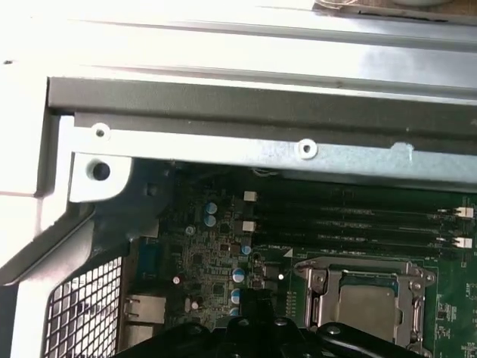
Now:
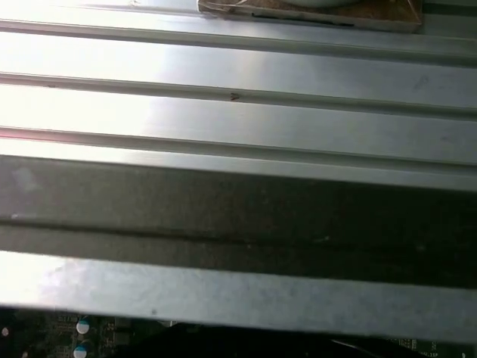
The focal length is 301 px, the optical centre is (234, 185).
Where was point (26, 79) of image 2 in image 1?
[162, 68]
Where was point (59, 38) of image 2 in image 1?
[190, 31]
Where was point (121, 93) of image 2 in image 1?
[245, 80]
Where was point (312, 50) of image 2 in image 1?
[410, 43]
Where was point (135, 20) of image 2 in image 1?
[255, 16]
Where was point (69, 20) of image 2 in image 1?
[198, 15]
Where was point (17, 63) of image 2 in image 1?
[155, 53]
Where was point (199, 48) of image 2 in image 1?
[312, 41]
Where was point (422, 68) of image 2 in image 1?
out of view
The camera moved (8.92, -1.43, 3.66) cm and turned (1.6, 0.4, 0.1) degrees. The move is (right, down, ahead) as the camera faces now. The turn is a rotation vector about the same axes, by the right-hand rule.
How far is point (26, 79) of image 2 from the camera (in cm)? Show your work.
Match in image 1: (162, 68)
Lens distortion: small
Corrected for the turn = (162, 68) rotated by (-1.6, -0.4, -0.1) degrees = (160, 78)
Parallax in x = 160 − 26 = 134 px
Pixels from centre = 160 − 234 = -74 px
Depth = (focal length × move right − pixels from centre × move ahead) / parallax = (301 × 8.92 − (-74) × 3.66) / 134 = (2684.92 − (-270.84)) / 134 = 2955.76 / 134 = 22.1 cm
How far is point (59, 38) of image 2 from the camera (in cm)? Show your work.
Match in image 1: (190, 31)
Lens distortion: small
Corrected for the turn = (190, 31) rotated by (-1.6, -0.4, -0.1) degrees = (188, 41)
Parallax in x = 188 − 59 = 129 px
Pixels from centre = 188 − 234 = -46 px
Depth = (focal length × move right − pixels from centre × move ahead) / parallax = (301 × 8.92 − (-46) × 3.66) / 129 = (2684.92 − (-168.36)) / 129 = 2853.28 / 129 = 22.1 cm
